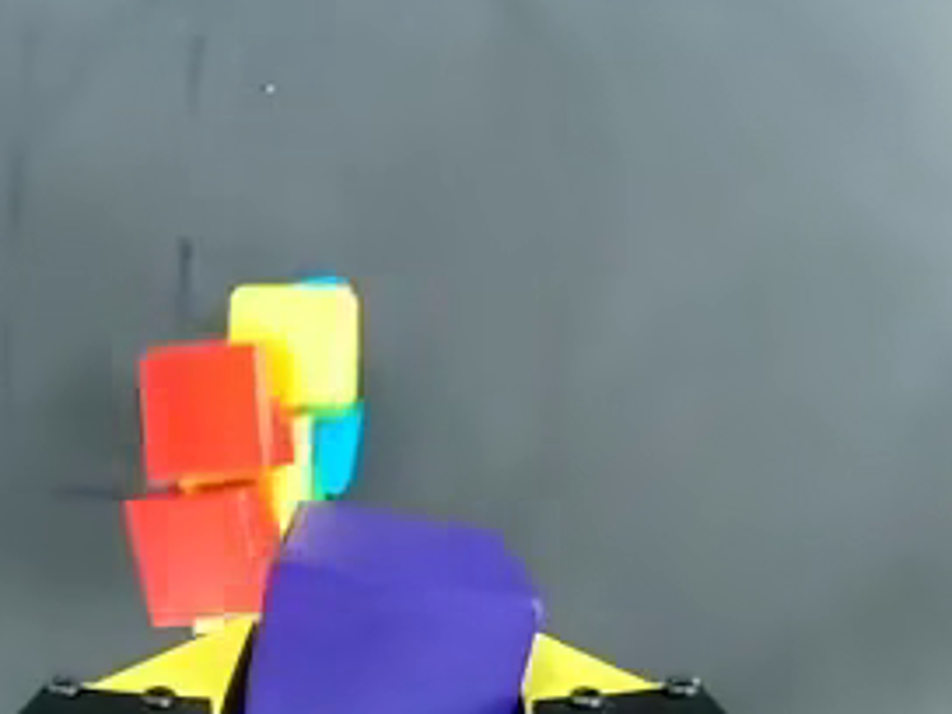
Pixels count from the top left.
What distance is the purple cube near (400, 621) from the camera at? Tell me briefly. It's about 3.0 inches away.
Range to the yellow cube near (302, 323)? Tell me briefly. The camera is 7.6 inches from the yellow cube near (302, 323).
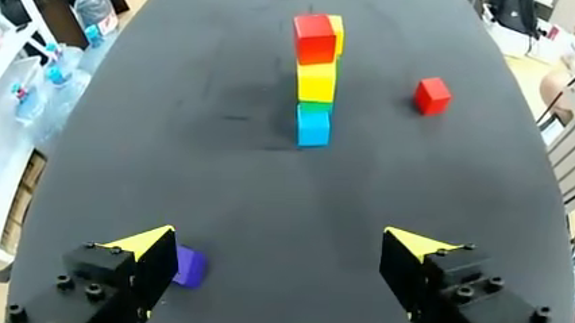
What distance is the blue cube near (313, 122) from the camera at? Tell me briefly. It's about 10.6 inches away.
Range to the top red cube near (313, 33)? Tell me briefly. The camera is 8.3 inches from the top red cube near (313, 33).
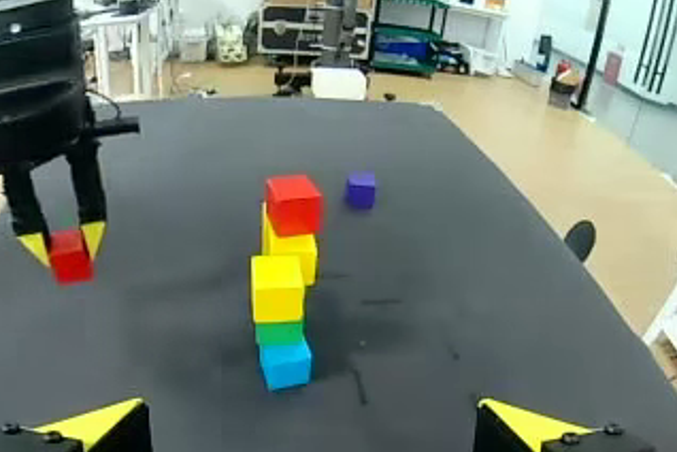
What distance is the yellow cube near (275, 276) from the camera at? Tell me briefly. It's about 10.6 inches away.
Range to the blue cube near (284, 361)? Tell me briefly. The camera is 11.5 inches from the blue cube near (284, 361).
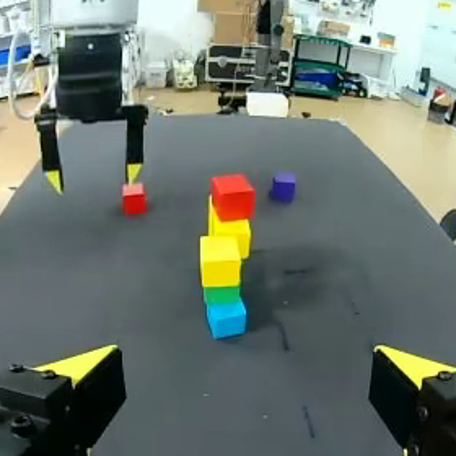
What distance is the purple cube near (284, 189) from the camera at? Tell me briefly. It's about 19.7 inches away.
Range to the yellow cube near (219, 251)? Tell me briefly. The camera is 10.6 inches from the yellow cube near (219, 251).
